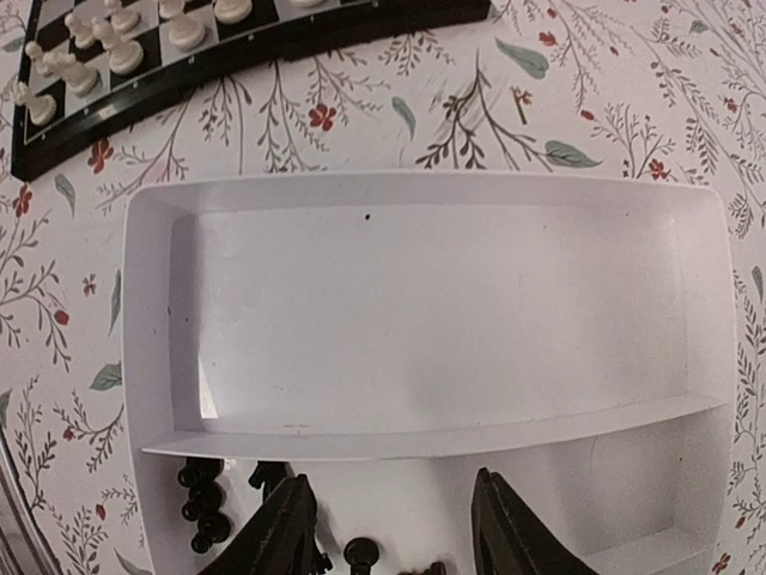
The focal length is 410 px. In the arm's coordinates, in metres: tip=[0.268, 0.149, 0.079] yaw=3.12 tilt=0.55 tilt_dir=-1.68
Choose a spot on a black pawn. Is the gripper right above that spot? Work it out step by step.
Black pawn: pixel (360, 554)
Where the gripper would land: (381, 437)
Gap right in the picture ≈ -0.010 m
Gap up in the picture ≈ -0.058 m
Picture right, in the arm's axes = (cos(yaw), sin(yaw)) = (cos(3.12), sin(3.12)) = (-1.000, 0.022)
Picture up, in the arm's axes = (-sin(yaw), cos(yaw)) = (-0.022, -1.000)
Move = gap right * picture right + gap up * picture up = -0.010 * (-1.000, 0.022) + (-0.058) * (-0.022, -1.000) = (0.011, 0.058) m
Target = tip + move = (0.268, 0.149) + (0.011, 0.058) = (0.279, 0.207) m
Length of the move = sqrt(0.011^2 + 0.058^2) = 0.059 m
Lined up (within 0.02 m)? 0.059 >= 0.02, so no
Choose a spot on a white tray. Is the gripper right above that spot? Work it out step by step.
White tray: pixel (328, 316)
Where the gripper would land: (381, 437)
Gap right in the picture ≈ -0.020 m
Gap up in the picture ≈ 0.048 m
Picture right, in the arm's axes = (cos(yaw), sin(yaw)) = (cos(3.12), sin(3.12)) = (-1.000, 0.022)
Picture up, in the arm's axes = (-sin(yaw), cos(yaw)) = (-0.022, -1.000)
Move = gap right * picture right + gap up * picture up = -0.020 * (-1.000, 0.022) + 0.048 * (-0.022, -1.000) = (0.019, -0.048) m
Target = tip + move = (0.268, 0.149) + (0.019, -0.048) = (0.287, 0.101) m
Length of the move = sqrt(0.019^2 + (-0.048)^2) = 0.052 m
Lined up (within 0.02 m)? 0.052 >= 0.02, so no
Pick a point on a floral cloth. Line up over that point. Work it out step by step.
Floral cloth: pixel (620, 89)
Where the gripper would land: (381, 437)
Gap right in the picture ≈ 0.142 m
Gap up in the picture ≈ 0.172 m
Picture right, in the arm's axes = (cos(yaw), sin(yaw)) = (cos(3.12), sin(3.12)) = (-1.000, 0.022)
Picture up, in the arm's axes = (-sin(yaw), cos(yaw)) = (-0.022, -1.000)
Move = gap right * picture right + gap up * picture up = 0.142 * (-1.000, 0.022) + 0.172 * (-0.022, -1.000) = (-0.146, -0.169) m
Target = tip + move = (0.268, 0.149) + (-0.146, -0.169) = (0.122, -0.020) m
Length of the move = sqrt((-0.146)^2 + (-0.169)^2) = 0.223 m
Lined up before the move (within 0.02 m)? 0.223 >= 0.02, so no
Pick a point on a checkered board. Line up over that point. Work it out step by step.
Checkered board: pixel (278, 30)
Where the gripper would land: (381, 437)
Gap right in the picture ≈ -0.046 m
Gap up in the picture ≈ 0.184 m
Picture right, in the arm's axes = (cos(yaw), sin(yaw)) = (cos(3.12), sin(3.12)) = (-1.000, 0.022)
Picture up, in the arm's axes = (-sin(yaw), cos(yaw)) = (-0.022, -1.000)
Move = gap right * picture right + gap up * picture up = -0.046 * (-1.000, 0.022) + 0.184 * (-0.022, -1.000) = (0.042, -0.185) m
Target = tip + move = (0.268, 0.149) + (0.042, -0.185) = (0.310, -0.036) m
Length of the move = sqrt(0.042^2 + (-0.185)^2) = 0.190 m
Lined up before the move (within 0.02 m)? 0.190 >= 0.02, so no
